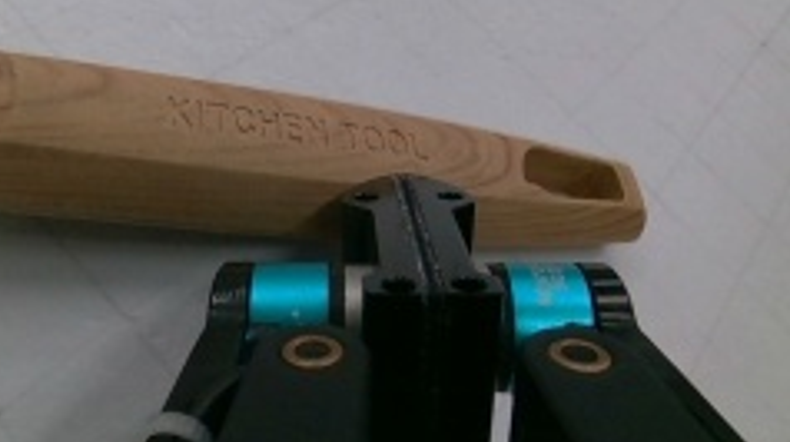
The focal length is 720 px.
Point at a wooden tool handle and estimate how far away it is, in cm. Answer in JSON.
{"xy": [31, 134], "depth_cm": 8.8}
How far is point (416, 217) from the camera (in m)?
0.09
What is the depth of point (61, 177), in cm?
9.1
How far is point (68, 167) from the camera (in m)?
0.09
